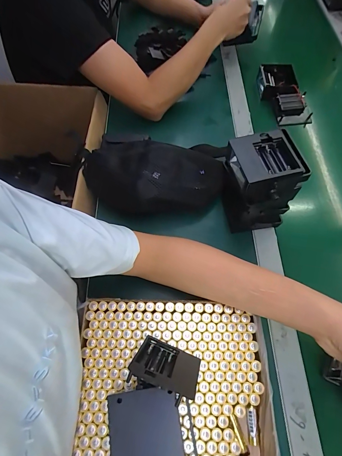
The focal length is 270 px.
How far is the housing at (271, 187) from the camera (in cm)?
44.4
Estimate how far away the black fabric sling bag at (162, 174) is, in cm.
52.1
